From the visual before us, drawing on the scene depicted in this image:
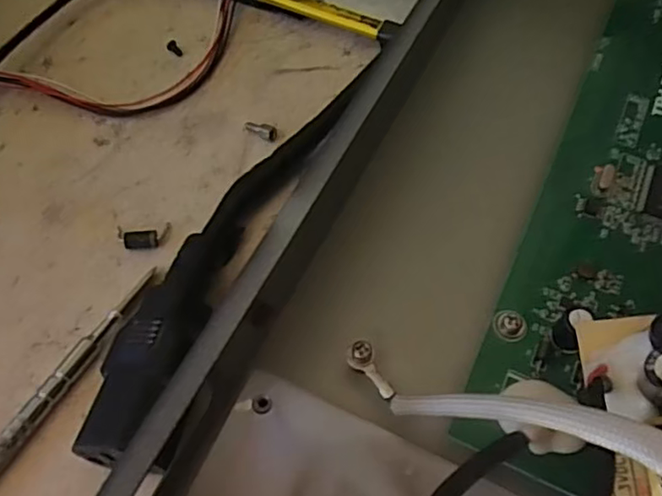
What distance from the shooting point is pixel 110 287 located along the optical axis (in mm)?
169

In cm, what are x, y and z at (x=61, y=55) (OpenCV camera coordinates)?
(-9.8, -7.0, 21.6)

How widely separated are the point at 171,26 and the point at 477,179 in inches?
5.02

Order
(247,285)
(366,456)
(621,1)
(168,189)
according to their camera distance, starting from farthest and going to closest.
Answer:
1. (621,1)
2. (168,189)
3. (366,456)
4. (247,285)

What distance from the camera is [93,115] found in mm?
201

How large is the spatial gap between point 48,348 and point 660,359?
0.145 meters

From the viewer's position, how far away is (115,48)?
21.9 cm

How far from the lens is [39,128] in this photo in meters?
0.199

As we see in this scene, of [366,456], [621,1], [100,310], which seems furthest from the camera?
[621,1]

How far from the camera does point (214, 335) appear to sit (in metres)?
0.118

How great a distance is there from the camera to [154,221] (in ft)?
0.595

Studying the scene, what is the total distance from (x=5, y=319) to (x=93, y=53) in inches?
4.15

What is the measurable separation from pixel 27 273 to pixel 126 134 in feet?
0.186

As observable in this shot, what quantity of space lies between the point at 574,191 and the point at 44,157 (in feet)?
0.548

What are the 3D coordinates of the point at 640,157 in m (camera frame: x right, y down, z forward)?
(0.095, -0.028, 0.183)

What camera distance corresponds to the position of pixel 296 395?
147mm

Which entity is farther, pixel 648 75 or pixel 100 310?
pixel 648 75

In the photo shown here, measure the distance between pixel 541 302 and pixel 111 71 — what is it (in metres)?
0.164

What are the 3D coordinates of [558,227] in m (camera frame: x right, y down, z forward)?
(0.065, -0.006, 0.171)

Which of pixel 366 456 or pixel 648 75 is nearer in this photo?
pixel 366 456

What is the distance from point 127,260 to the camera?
175 millimetres

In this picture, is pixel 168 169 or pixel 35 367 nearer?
pixel 35 367

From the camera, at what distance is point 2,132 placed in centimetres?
19.8
